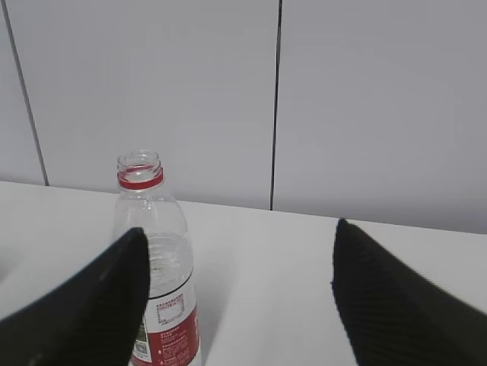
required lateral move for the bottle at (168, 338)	left
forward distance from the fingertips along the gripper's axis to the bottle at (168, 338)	12 centimeters
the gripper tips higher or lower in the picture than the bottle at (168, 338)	higher
